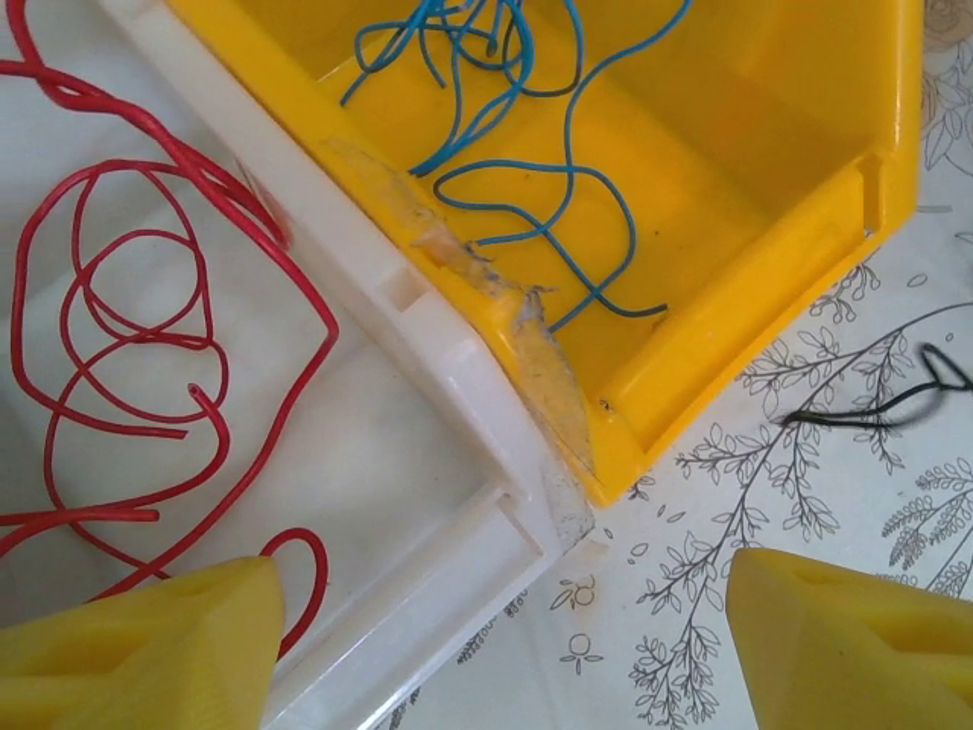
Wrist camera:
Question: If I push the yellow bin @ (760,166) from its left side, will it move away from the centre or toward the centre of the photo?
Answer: away from the centre

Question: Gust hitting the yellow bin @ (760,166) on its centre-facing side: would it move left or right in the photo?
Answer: right

